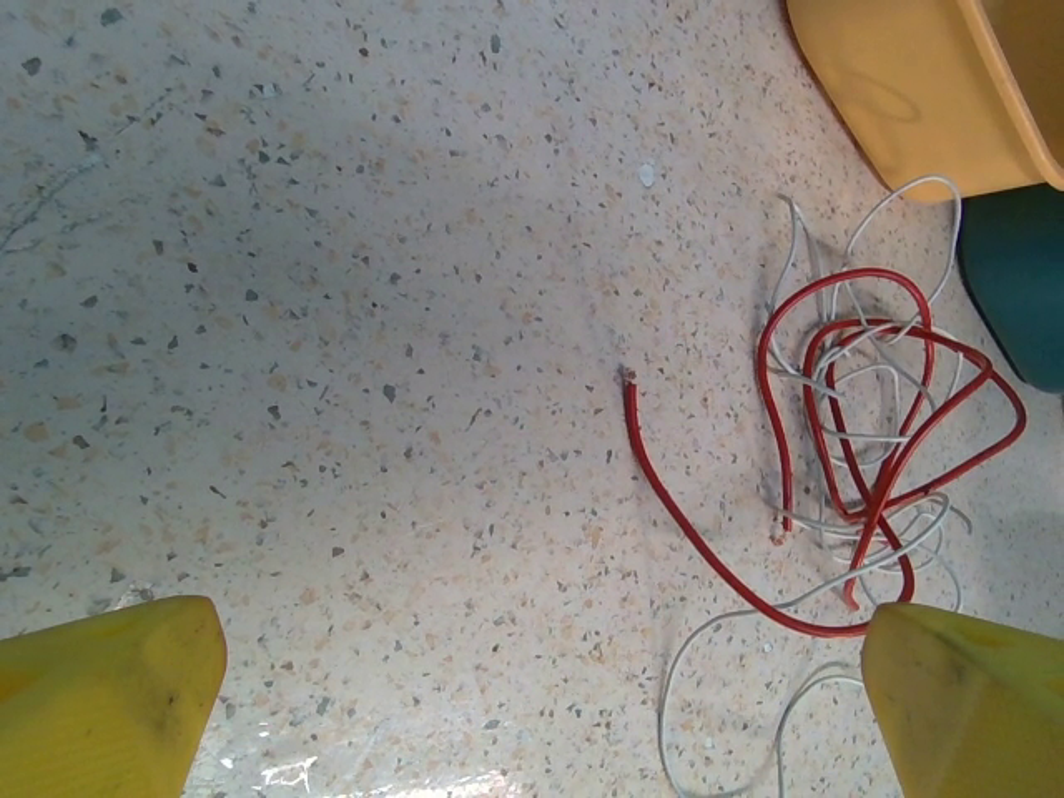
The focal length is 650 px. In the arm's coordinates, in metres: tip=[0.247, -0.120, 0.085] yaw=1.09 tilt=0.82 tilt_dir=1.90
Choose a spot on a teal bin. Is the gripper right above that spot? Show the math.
Teal bin: pixel (1014, 228)
Spot straight below the gripper: (357, 564)
Offset right in the image ≈ 0.308 m
Offset up in the image ≈ 0.134 m
Image right, in the arm's axes = (cos(yaw), sin(yaw)) = (cos(1.09), sin(1.09)) = (0.462, 0.887)
Image up, in the arm's axes = (-sin(yaw), cos(yaw)) = (-0.887, 0.462)
Move = offset right × image right + offset up × image up = 0.308 × (0.462, 0.887) + 0.134 × (-0.887, 0.462) = (0.023, 0.335) m
New position = tip + move = (0.247, -0.120) + (0.023, 0.335) = (0.270, 0.215) m
Distance to move = √(0.023² + 0.335²) = 0.336 m
Lined up (within 0.02 m)? 0.336 ≥ 0.02, so no
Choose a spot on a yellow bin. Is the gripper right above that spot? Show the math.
Yellow bin: pixel (948, 87)
Spot straight below the gripper: (357, 564)
Offset right in the image ≈ 0.199 m
Offset up in the image ≈ 0.160 m
Image right, in the arm's axes = (cos(yaw), sin(yaw)) = (cos(1.09), sin(1.09)) = (0.462, 0.887)
Image up, in the arm's axes = (-sin(yaw), cos(yaw)) = (-0.887, 0.462)
Move = offset right × image right + offset up × image up = 0.199 × (0.462, 0.887) + 0.160 × (-0.887, 0.462) = (-0.050, 0.250) m
New position = tip + move = (0.247, -0.120) + (-0.050, 0.250) = (0.197, 0.130) m
Distance to move = √((-0.050)² + 0.250²) = 0.255 m
Lined up (within 0.02 m)? 0.255 ≥ 0.02, so no
